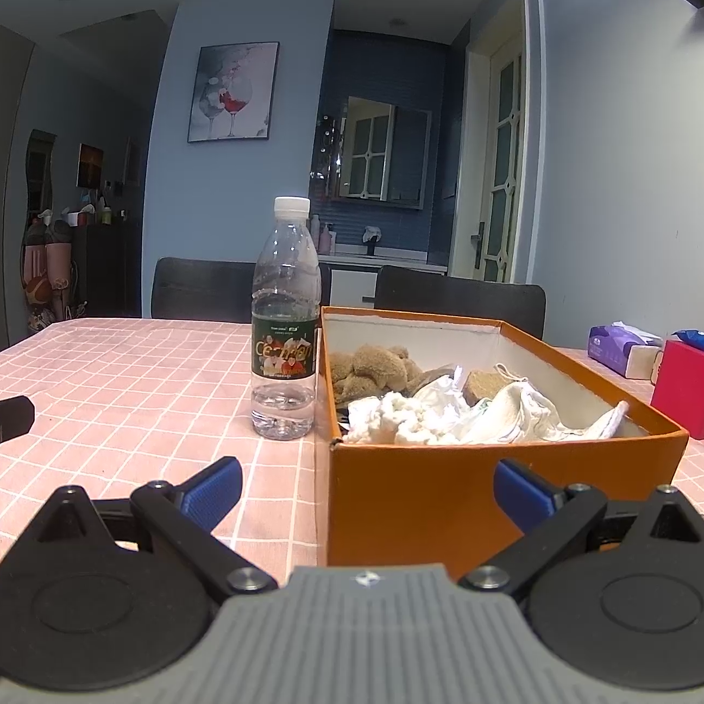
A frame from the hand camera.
How do the bottle near (x=287, y=283) and the red box near (x=697, y=391) compare, which is closer to the camera?
The bottle
How wide should I open the fingers to get around the bottle near (x=287, y=283)?
2.3 inches
Give the depth of the orange box near (x=392, y=504) relative to the camera.
6.4 inches
